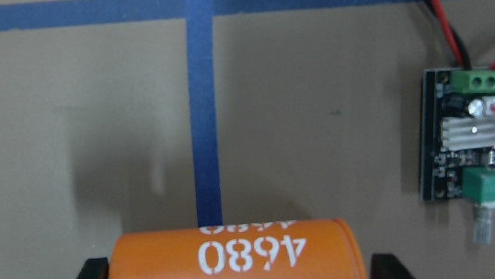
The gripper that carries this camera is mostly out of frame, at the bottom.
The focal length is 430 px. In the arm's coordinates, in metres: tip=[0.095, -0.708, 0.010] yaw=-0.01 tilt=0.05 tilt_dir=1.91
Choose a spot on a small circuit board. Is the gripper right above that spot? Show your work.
Small circuit board: at (459, 97)
Spot straight below the gripper: (236, 266)
Gap right in the image ≈ 0.081 m
Gap up in the image ≈ 0.062 m
Image right, in the arm's axes = (cos(yaw), sin(yaw)) = (cos(-0.01), sin(-0.01)) = (1.000, -0.010)
Image up, in the arm's axes = (-sin(yaw), cos(yaw)) = (0.010, 1.000)
Move = gap right × image right + gap up × image up = 0.081 × (1.000, -0.010) + 0.062 × (0.010, 1.000) = (0.082, 0.061) m
New position = tip + move = (0.095, -0.708) + (0.082, 0.061) = (0.177, -0.647) m
Distance to move = √(0.082² + 0.061²) = 0.102 m
Lined up (within 0.02 m)? 0.102 ≥ 0.02, so no
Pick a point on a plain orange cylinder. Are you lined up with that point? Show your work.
Plain orange cylinder: at (275, 276)
Spot straight below the gripper: (236, 266)
Gap right in the image ≈ 0.010 m
Gap up in the image ≈ 0.010 m (as if seen from straight overhead; perspective puts the point's pixel below the landing spot)
Image right, in the arm's axes = (cos(yaw), sin(yaw)) = (cos(-0.01), sin(-0.01)) = (1.000, -0.010)
Image up, in the arm's axes = (-sin(yaw), cos(yaw)) = (0.010, 1.000)
Move = gap right × image right + gap up × image up = 0.010 × (1.000, -0.010) + 0.010 × (0.010, 1.000) = (0.010, 0.010) m
New position = tip + move = (0.095, -0.708) + (0.010, 0.010) = (0.105, -0.698) m
Distance to move = √(0.010² + 0.010²) = 0.014 m
Lined up (within 0.02 m)? 0.014 < 0.02, so yes
